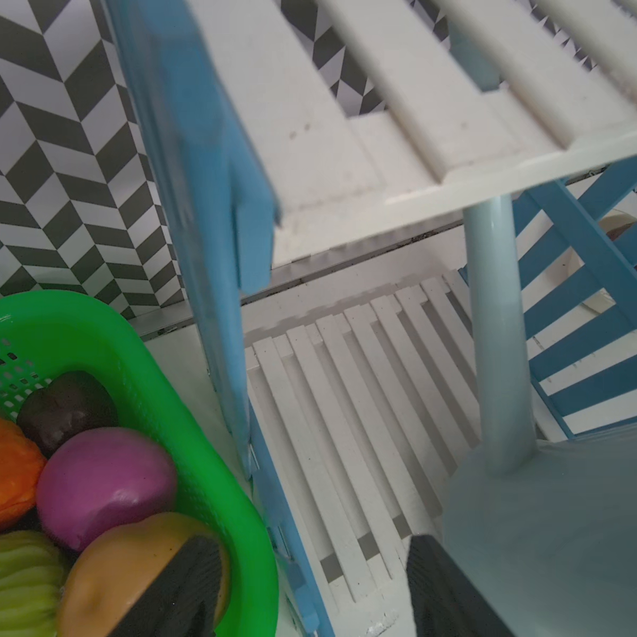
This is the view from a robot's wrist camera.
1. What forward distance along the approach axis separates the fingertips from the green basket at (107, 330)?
I'd say 0.154 m.
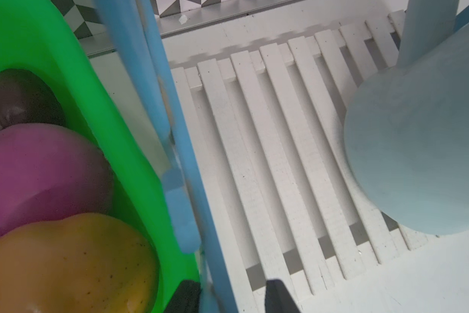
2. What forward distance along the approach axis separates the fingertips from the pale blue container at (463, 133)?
I'd say 0.073 m.
